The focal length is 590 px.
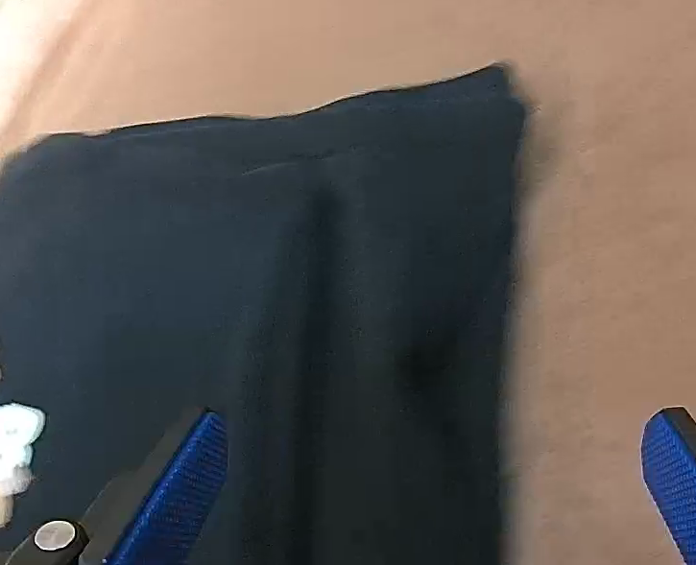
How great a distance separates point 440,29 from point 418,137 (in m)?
0.069

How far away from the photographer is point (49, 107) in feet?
1.204

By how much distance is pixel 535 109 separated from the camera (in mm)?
207

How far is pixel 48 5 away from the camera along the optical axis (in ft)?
1.534

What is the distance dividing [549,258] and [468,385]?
4.6 cm

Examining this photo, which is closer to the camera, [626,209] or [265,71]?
[626,209]

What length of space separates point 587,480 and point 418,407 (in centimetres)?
5.2

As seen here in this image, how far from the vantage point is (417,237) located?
193 millimetres

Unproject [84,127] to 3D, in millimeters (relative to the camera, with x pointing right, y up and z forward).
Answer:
(-160, 89, 331)

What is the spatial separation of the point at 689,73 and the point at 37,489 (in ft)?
0.952

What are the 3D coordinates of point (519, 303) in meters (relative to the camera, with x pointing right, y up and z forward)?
(0.051, -0.007, 0.177)

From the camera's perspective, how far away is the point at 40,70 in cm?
40.3

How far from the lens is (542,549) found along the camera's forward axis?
143 millimetres

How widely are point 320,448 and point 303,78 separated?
16.8 centimetres

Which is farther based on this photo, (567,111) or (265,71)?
(265,71)

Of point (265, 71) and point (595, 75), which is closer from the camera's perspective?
point (595, 75)

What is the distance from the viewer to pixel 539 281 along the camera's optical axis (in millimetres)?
177

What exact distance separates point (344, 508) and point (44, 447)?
0.412 feet

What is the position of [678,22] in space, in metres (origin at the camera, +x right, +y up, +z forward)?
(0.128, 0.104, 0.200)

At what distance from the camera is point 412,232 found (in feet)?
0.638

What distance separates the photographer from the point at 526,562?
14.4cm
